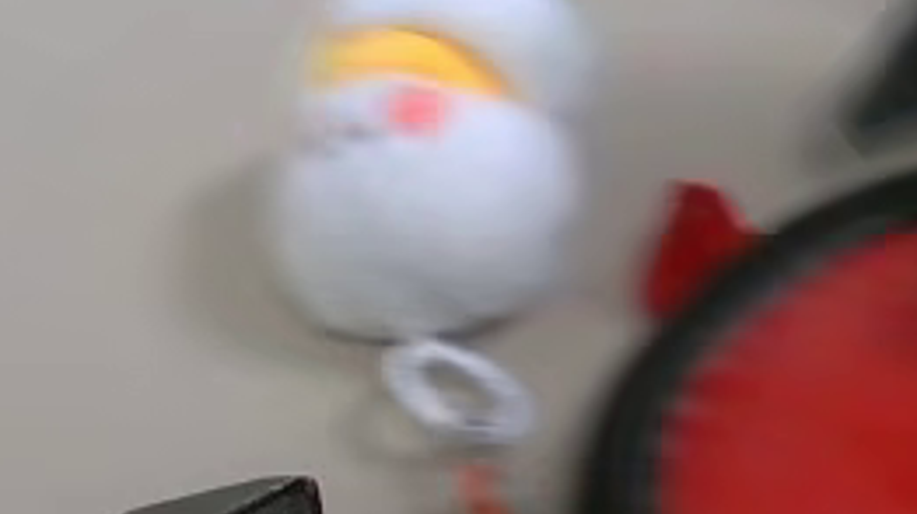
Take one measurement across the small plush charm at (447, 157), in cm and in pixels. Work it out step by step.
Real size ≈ 4.6 cm
Edges: (299, 115), (582, 196)
Size in the image = √((582 − 299)² + (196 − 115)²) = 294 px
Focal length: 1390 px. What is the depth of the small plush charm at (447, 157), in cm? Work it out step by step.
Depth = focal length × real size ÷ size in the image = 1390 × 4.6 ÷ 294 = 21.7 cm
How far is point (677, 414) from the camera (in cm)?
20.7
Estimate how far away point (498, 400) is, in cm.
23.2
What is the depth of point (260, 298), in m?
0.249
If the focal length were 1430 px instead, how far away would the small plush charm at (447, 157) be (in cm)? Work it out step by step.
Depth = focal length × real size ÷ size in the image = 1430 × 4.6 ÷ 294 = 22.4 cm
